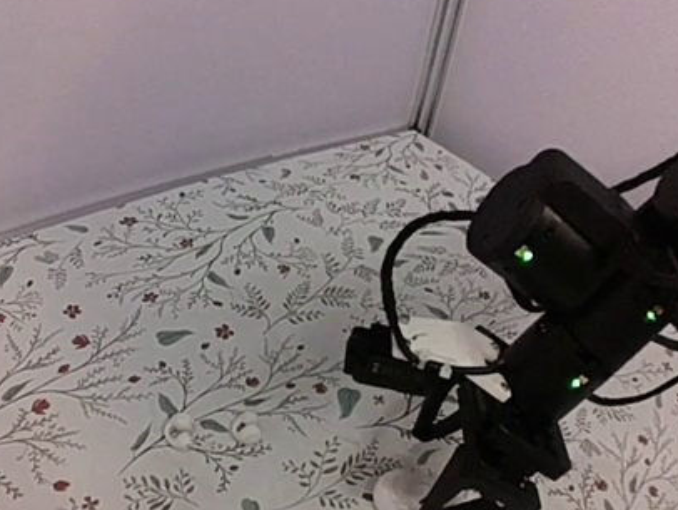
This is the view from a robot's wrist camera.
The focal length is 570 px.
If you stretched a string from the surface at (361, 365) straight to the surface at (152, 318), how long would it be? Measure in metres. My estimate is 0.253 metres.
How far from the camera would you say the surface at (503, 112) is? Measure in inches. Estimated at 32.9 inches.
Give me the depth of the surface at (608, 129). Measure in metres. The camera is 0.710 metres from the surface at (608, 129).
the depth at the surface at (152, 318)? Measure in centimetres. Its depth is about 48.9 centimetres.
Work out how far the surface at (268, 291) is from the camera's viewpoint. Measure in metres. The depth is 0.542 metres.
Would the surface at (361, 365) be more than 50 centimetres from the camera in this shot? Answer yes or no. no
